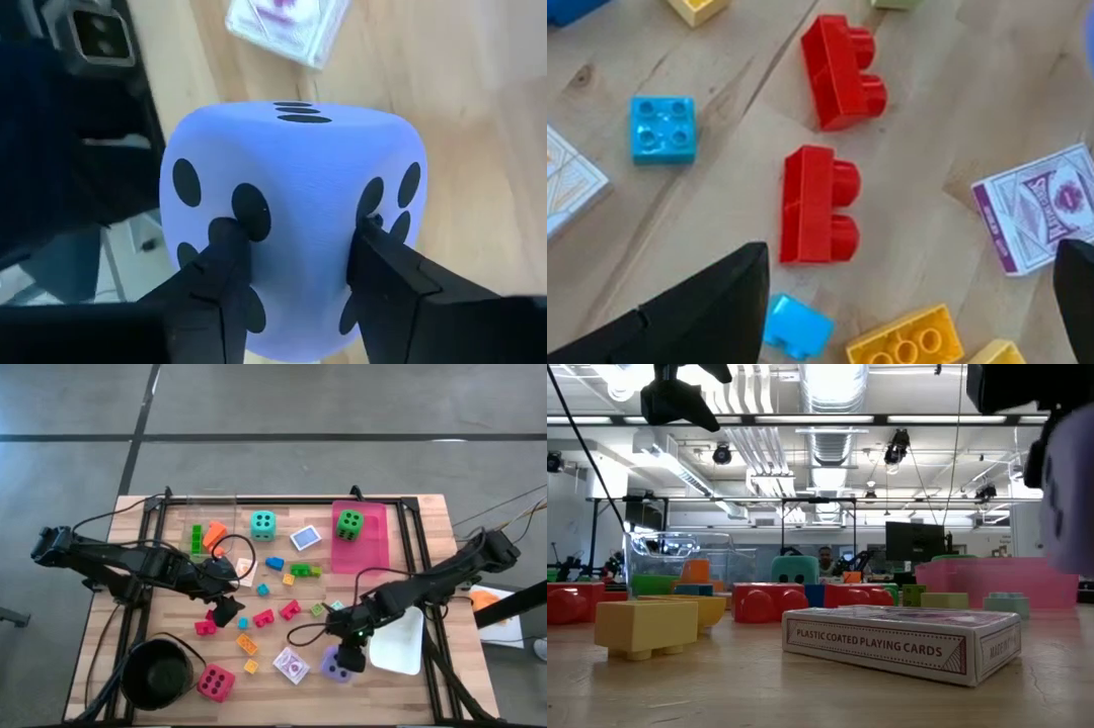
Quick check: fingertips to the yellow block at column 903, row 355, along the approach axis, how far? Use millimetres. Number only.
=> 145
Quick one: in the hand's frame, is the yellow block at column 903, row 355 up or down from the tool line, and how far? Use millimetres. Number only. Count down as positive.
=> +142
